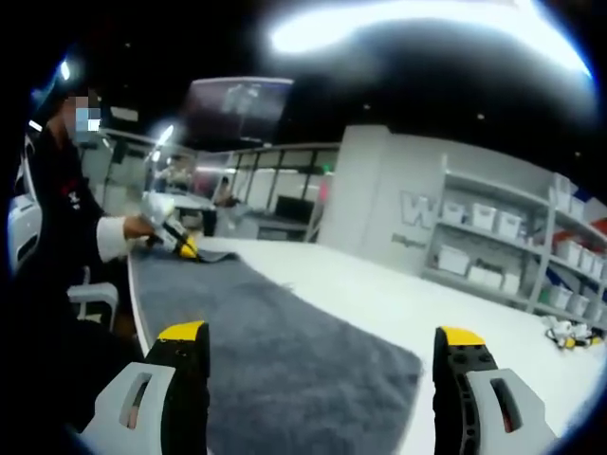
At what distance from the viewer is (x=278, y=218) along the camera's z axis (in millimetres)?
3172

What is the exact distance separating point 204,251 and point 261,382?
47.3cm

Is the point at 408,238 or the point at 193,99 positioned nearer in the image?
the point at 193,99

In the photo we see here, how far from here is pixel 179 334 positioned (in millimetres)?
85

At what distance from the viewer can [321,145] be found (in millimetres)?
4005

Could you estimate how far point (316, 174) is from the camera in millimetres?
4236

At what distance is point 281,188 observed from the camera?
188.21 inches

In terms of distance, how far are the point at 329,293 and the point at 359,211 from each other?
252.4 cm

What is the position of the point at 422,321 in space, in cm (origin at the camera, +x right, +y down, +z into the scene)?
(27.8, 22.3, 43.9)

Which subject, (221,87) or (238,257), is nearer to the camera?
(238,257)

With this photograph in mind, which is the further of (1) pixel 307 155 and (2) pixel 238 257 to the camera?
(1) pixel 307 155

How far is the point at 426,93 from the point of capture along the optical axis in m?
1.805

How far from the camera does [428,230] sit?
2485 millimetres

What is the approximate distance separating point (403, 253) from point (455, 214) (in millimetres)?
974

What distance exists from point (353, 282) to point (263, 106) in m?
0.815

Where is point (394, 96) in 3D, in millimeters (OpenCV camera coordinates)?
(1093, -1951, 2157)

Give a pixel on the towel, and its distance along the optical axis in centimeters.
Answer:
(275, 351), 23.9 centimeters

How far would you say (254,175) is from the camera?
5370mm
